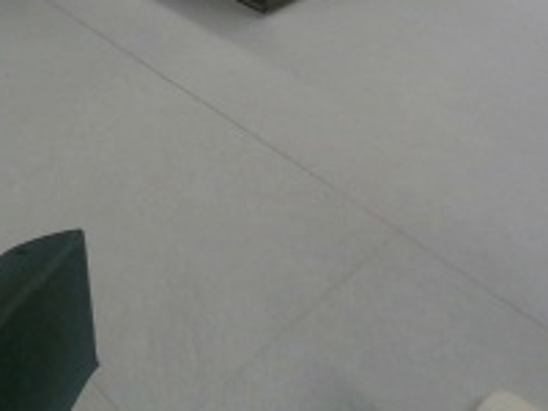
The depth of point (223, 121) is 0.22m.
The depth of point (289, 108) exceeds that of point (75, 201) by 0.03m.
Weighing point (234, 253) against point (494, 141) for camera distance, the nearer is point (234, 253).
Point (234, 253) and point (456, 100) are 0.11m apart.
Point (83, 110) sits 0.22m from the camera.
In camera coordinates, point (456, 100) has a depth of 0.22m.
